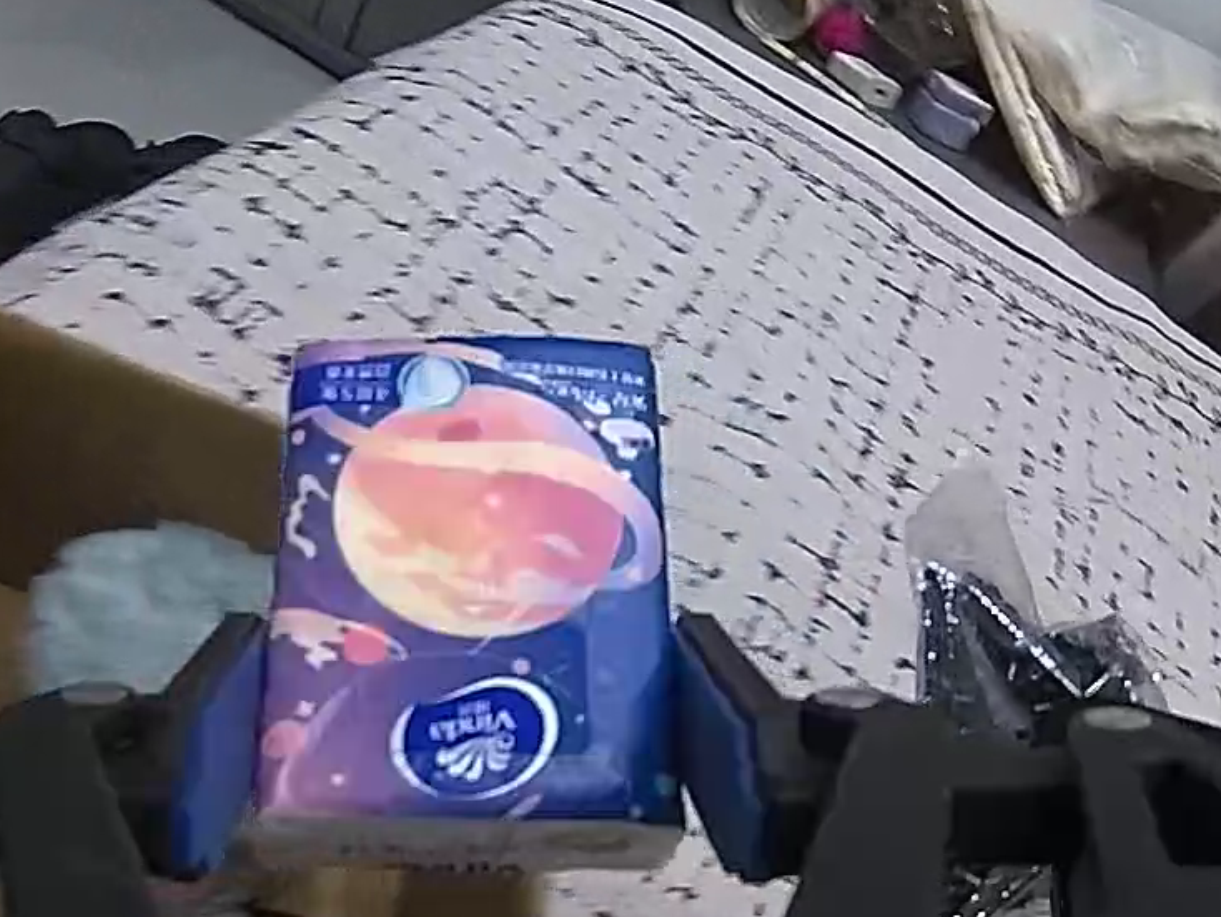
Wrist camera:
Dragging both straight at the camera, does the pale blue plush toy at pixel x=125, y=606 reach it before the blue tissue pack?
no

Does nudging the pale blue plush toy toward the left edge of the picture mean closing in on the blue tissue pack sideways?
no

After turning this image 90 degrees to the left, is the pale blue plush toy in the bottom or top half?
bottom

